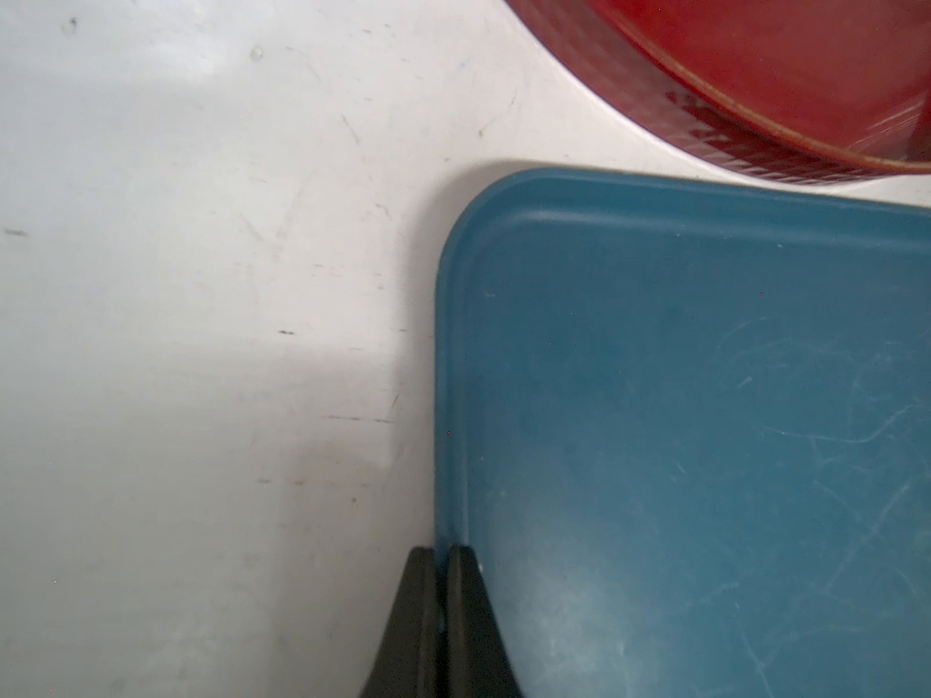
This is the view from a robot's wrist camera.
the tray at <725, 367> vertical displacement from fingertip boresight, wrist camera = 2.8 cm up
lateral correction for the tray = 8.3 cm to the right
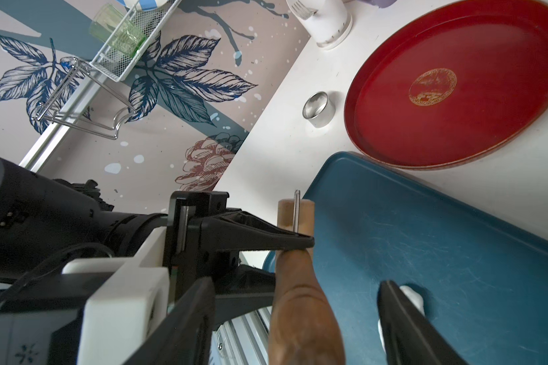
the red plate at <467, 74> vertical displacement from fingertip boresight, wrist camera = 5.0 cm up
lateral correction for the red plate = 24.3 cm to the right
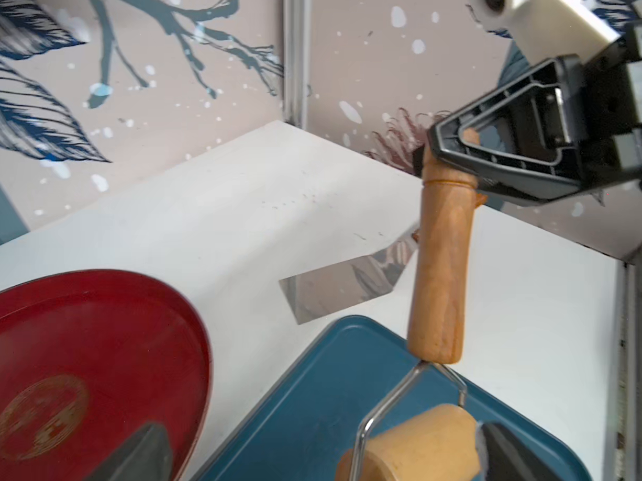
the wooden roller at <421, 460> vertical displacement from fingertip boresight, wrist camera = 6.7 cm down
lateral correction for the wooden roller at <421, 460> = 4.3 cm to the right
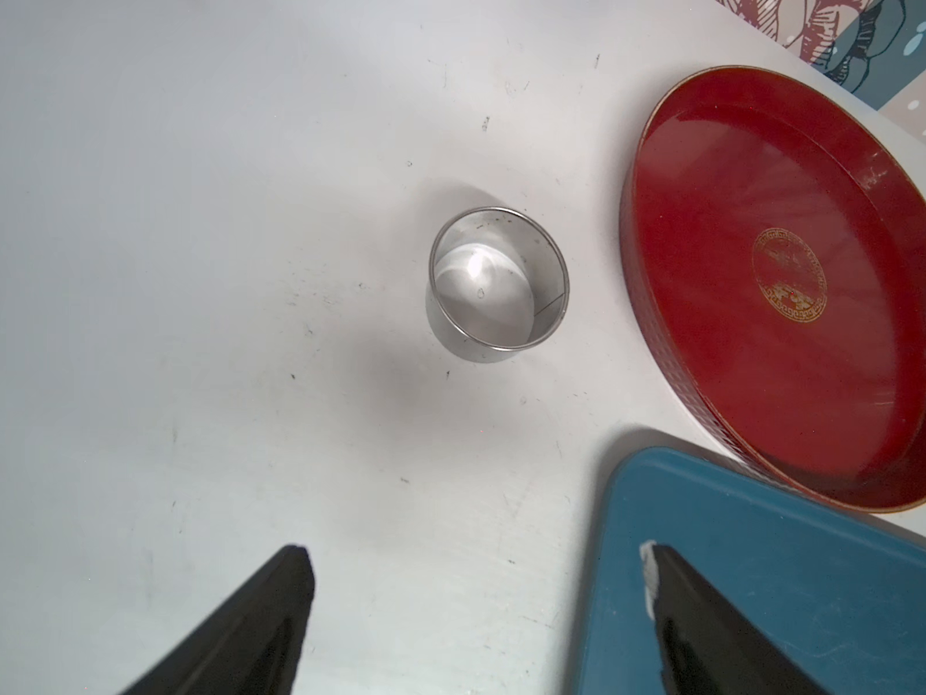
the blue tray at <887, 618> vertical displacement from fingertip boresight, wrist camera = 15.9 cm down
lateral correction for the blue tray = 24.6 cm to the right
